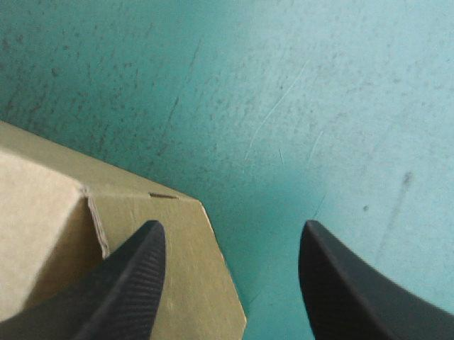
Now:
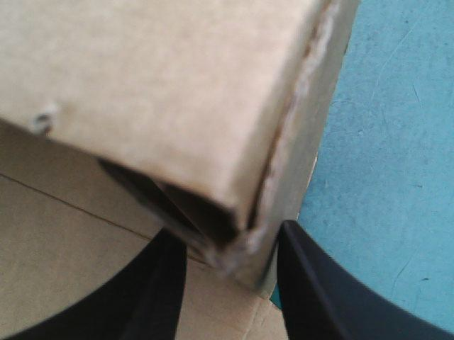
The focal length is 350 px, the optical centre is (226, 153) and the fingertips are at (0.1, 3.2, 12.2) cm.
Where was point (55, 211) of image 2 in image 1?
out of view
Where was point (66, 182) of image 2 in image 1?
out of view
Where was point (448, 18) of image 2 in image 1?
[317, 85]
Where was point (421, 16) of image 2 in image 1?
[294, 82]
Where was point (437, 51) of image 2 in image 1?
[303, 117]
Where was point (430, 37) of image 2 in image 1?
[299, 104]
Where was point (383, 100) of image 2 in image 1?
[254, 161]
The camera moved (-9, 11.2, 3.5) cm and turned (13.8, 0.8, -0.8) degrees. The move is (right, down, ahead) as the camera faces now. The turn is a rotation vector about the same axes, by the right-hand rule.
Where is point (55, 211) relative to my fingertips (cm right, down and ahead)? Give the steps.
Same point in image 1: out of view, so can't triangulate
Depth: about 26.2 cm
Right of the camera: about -12.6 cm
Down from the camera: about 4.3 cm
From the fingertips = (right, down, depth) - fingertips = (-12.6, 4.3, 26.2) - (0.1, 3.2, 12.2) = (-12.7, 1.1, 14.0) cm
Between the fingers? no
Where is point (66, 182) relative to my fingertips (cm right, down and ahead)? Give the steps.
Same point in image 1: out of view, so can't triangulate
Depth: about 26.8 cm
Right of the camera: about -12.1 cm
Down from the camera: about 2.2 cm
From the fingertips = (right, down, depth) - fingertips = (-12.1, 2.2, 26.8) - (0.1, 3.2, 12.2) = (-12.2, -1.0, 14.6) cm
Between the fingers? no
